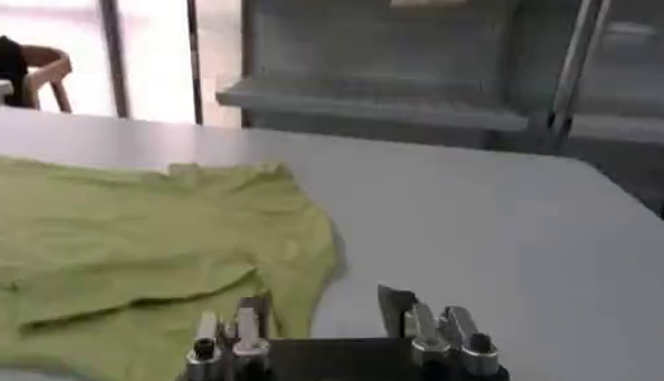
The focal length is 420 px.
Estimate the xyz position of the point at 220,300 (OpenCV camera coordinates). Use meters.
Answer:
(-0.083, 0.082, 0.306)

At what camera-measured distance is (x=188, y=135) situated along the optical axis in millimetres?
677

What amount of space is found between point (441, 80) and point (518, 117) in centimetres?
39.9

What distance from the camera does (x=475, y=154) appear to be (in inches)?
26.87

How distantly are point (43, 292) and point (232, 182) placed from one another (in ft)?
0.810

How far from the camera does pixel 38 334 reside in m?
0.261

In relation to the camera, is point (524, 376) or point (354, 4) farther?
point (354, 4)

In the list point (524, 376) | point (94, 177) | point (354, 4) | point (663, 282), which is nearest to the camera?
point (524, 376)

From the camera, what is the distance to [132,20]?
5.989 ft

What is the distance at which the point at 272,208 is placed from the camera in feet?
1.494

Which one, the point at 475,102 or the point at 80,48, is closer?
the point at 475,102

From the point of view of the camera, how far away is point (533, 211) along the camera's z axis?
49.6cm

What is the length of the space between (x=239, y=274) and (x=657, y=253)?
40.8 centimetres

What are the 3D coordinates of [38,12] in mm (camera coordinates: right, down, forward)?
(-1333, -808, 1893)

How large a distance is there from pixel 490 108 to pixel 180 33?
1.308 metres

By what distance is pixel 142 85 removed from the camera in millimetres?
1934

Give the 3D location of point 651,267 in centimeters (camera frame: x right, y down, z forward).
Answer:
(30.1, 7.2, 39.8)

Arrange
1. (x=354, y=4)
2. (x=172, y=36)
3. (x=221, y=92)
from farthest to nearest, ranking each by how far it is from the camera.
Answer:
(x=172, y=36) > (x=354, y=4) > (x=221, y=92)

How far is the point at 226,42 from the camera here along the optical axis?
5.821ft

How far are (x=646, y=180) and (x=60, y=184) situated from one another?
1.762 metres

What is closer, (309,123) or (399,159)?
(399,159)

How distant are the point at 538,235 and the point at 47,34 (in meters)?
2.272

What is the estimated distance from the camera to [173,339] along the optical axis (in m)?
0.265
